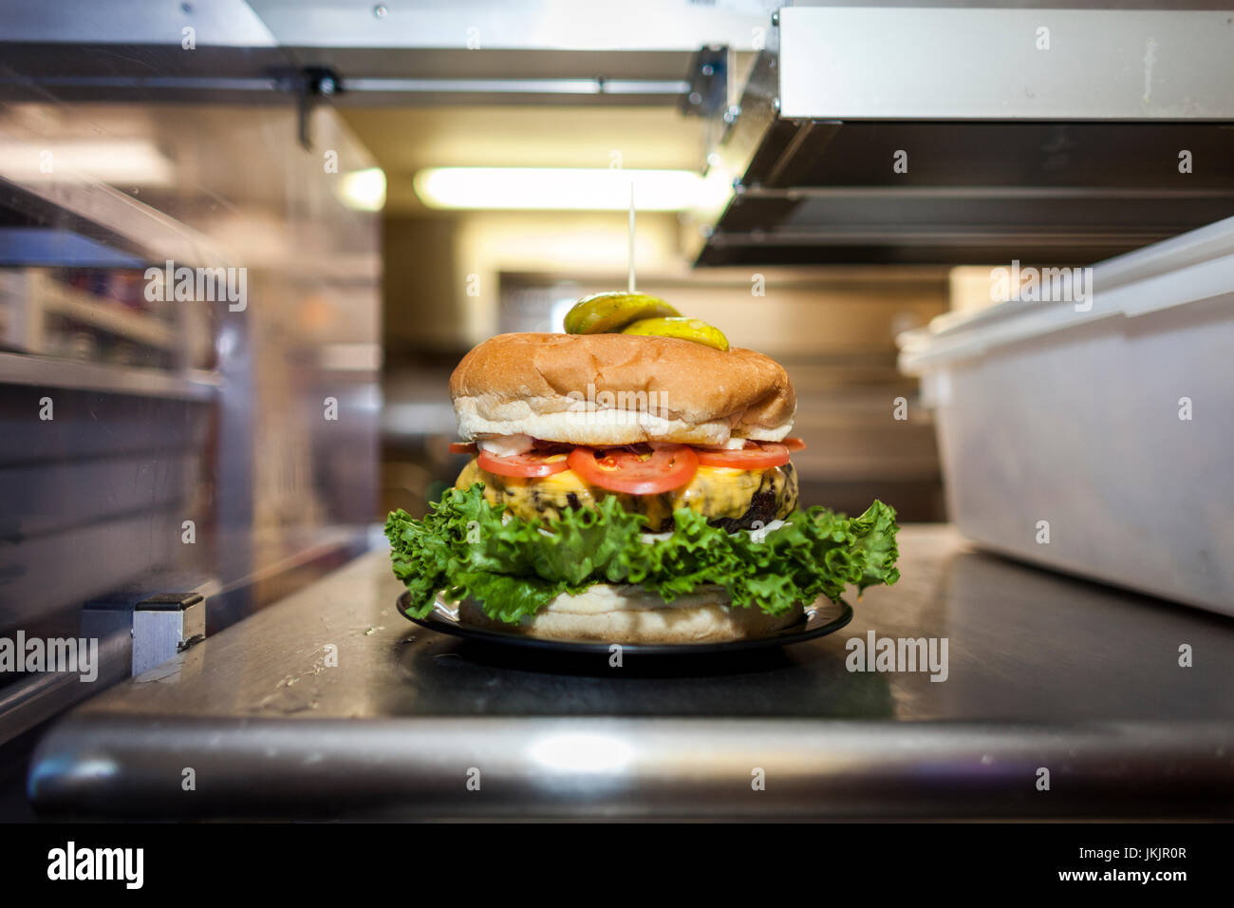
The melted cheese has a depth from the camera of 0.31 meters.
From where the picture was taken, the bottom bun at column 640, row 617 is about 0.29 meters away.
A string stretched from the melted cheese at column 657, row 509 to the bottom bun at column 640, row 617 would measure 0.04 meters.
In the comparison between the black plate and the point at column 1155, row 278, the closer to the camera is the black plate.
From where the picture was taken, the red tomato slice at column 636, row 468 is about 0.30 meters away.
